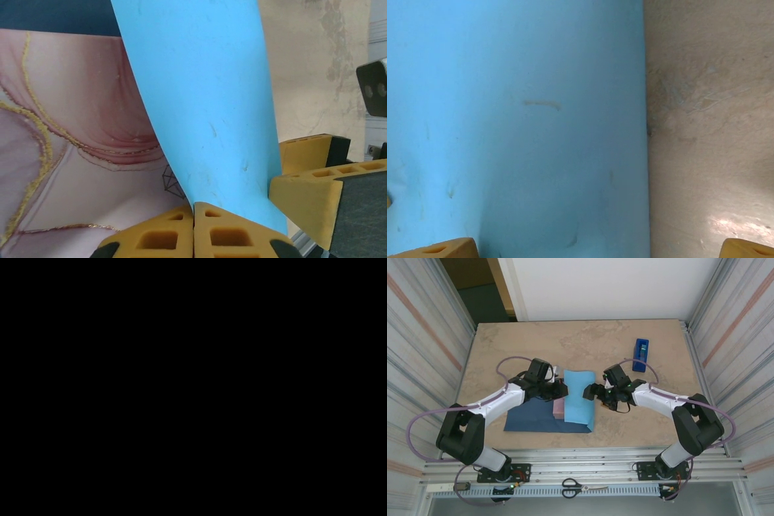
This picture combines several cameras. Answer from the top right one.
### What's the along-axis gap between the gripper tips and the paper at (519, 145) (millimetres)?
approximately 9 millimetres

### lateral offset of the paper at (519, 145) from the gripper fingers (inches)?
1.0 inches to the left

